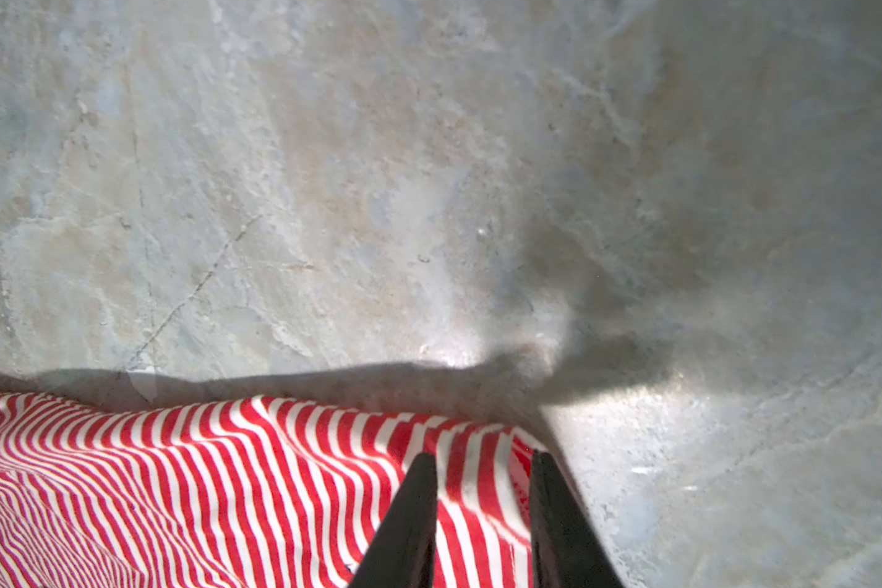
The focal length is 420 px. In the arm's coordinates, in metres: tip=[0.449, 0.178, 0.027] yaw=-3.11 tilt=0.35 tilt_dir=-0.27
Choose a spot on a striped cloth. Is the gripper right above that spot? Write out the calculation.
Striped cloth: pixel (203, 507)
Going straight down, the gripper lands at: (500, 413)
Error right in the picture ≈ -0.123 m
Error up in the picture ≈ -0.077 m
Picture right, in the arm's axes = (cos(yaw), sin(yaw)) = (cos(-3.11), sin(-3.11)) = (-1.000, -0.032)
Picture up, in the arm's axes = (-sin(yaw), cos(yaw)) = (0.032, -1.000)
Move = error right × picture right + error up × picture up = -0.123 × (-1.000, -0.032) + (-0.077) × (0.032, -1.000) = (0.121, 0.081) m
Target = tip + move = (0.449, 0.178) + (0.121, 0.081) = (0.570, 0.259) m
Distance to move = √(0.121² + 0.081²) = 0.146 m
Lined up (within 0.02 m)? 0.146 ≥ 0.02, so no
